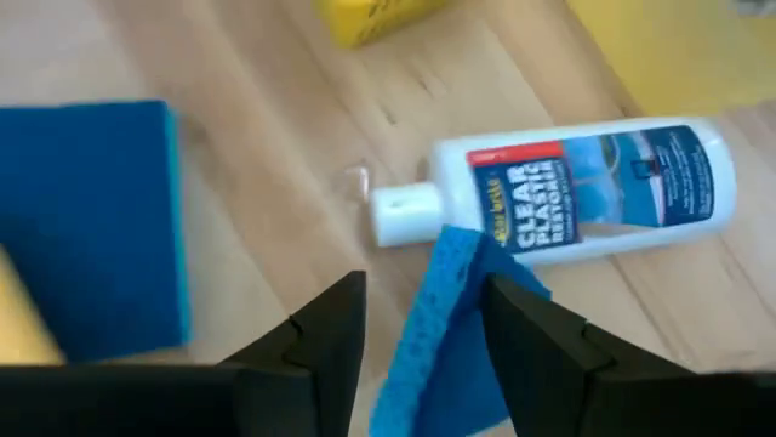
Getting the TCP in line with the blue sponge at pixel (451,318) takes 0.006 m right and 0.005 m down.
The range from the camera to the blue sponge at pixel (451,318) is 0.104 m.
